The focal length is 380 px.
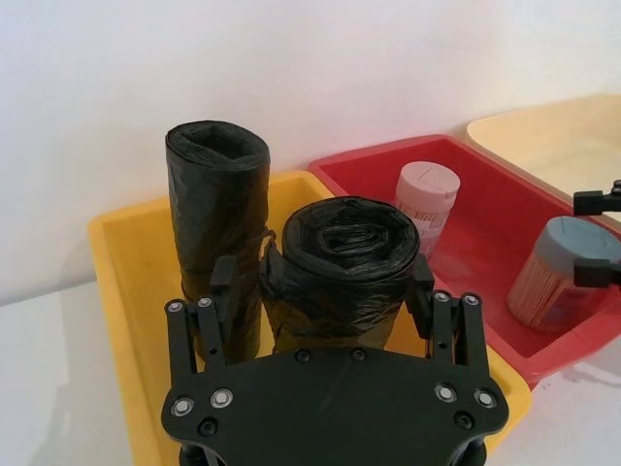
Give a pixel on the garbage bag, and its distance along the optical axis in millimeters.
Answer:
[335, 244], 121 millimeters

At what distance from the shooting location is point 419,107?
0.405 meters

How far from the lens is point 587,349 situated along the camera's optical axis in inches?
8.34

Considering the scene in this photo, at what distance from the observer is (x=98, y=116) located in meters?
0.249

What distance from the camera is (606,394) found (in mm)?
266

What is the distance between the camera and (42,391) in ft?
0.759

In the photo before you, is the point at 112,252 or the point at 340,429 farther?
the point at 112,252

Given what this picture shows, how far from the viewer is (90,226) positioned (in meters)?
0.255

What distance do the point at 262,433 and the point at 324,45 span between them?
298 millimetres

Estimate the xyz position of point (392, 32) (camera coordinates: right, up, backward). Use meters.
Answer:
(0.070, 0.169, -0.331)

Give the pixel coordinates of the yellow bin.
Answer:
(127, 282)

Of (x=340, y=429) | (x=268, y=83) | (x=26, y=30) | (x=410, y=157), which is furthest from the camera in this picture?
(x=410, y=157)

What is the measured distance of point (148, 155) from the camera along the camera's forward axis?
278mm

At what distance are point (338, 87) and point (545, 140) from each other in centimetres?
35.2

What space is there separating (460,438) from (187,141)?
0.146m

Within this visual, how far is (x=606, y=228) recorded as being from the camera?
0.963 feet

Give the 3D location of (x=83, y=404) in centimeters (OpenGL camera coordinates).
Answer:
(-13.8, -10.7, -22.9)

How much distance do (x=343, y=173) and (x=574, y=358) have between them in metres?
0.223

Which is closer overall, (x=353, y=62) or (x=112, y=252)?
(x=112, y=252)
